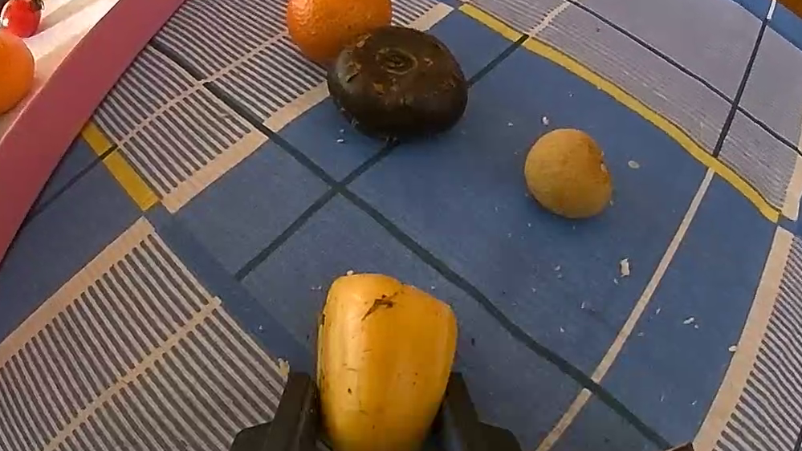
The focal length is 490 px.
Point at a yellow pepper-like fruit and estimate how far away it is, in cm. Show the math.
Location: (384, 366)
Edges: (316, 356), (446, 388)
Span in pixels = √((446 − 316)² + (388 − 356)²) = 134 px
Actual span ≈ 3.0 cm
Distance = focal length × actual span / span in pixels = 490 × 3.0 / 134 = 11.0 cm
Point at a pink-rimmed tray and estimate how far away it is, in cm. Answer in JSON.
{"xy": [8, 185], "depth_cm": 13.6}
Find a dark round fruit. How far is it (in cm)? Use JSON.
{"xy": [397, 81], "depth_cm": 15.0}
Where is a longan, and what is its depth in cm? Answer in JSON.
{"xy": [567, 172], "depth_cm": 13.7}
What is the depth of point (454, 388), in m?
0.113
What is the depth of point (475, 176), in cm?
15.8
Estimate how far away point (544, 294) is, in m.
0.137
